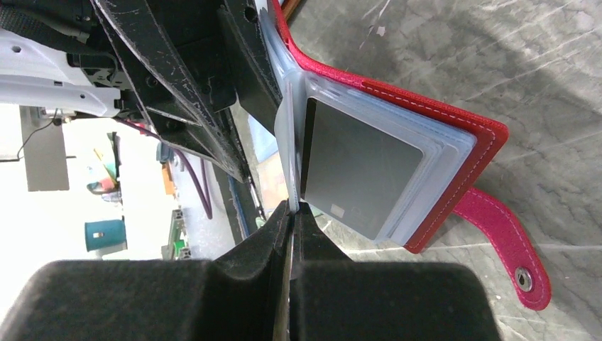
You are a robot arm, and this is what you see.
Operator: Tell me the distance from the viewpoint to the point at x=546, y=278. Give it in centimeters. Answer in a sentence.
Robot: The point at x=546, y=278 has a depth from the camera of 13.0 centimeters.
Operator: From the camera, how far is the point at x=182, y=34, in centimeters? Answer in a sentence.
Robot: Seen from the camera, the point at x=182, y=34 lies at a depth of 17.1 centimeters.
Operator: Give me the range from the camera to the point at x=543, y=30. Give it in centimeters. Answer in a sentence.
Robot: Measured from the camera, the point at x=543, y=30 is 12.6 centimeters away.
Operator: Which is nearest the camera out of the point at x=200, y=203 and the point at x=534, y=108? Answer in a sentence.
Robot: Of the point at x=200, y=203 and the point at x=534, y=108, the camera is closer to the point at x=534, y=108.
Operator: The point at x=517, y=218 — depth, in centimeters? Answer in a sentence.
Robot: The point at x=517, y=218 appears at a camera distance of 13.9 centimeters.
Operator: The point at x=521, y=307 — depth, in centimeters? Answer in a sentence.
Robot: The camera is separated from the point at x=521, y=307 by 14.1 centimeters.
